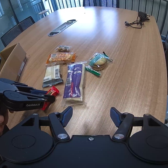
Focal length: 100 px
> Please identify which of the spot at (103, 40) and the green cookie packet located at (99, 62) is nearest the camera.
The green cookie packet located at (99, 62) is nearer the lens.
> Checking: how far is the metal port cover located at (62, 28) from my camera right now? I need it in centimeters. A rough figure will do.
Close to 54 cm.
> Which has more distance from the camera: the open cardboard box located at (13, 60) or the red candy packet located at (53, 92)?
The open cardboard box is more distant.
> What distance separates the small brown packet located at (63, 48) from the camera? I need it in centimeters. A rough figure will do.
Close to 36 cm.
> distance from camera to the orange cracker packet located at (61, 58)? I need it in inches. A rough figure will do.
The depth is 13 in.
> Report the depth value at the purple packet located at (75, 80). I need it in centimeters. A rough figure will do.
Roughly 25 cm from the viewpoint.
